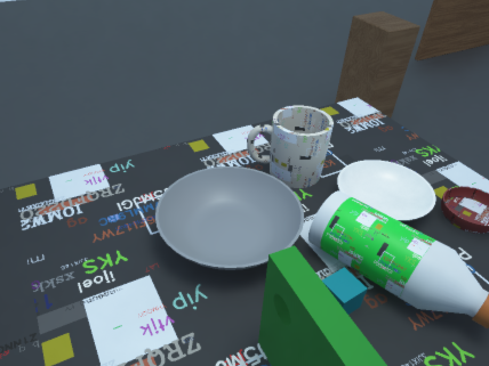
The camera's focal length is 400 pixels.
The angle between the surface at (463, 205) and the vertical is 90 deg.
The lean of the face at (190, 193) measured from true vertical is 42 deg.
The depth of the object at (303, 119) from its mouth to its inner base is 7.6 centimetres.
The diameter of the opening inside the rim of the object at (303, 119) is 6.4 centimetres.
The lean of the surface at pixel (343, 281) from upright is 90 deg.
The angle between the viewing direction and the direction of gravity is 51 deg.
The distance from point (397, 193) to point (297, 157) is 13.8 centimetres.
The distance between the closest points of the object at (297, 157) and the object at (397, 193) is 2.3 centimetres.
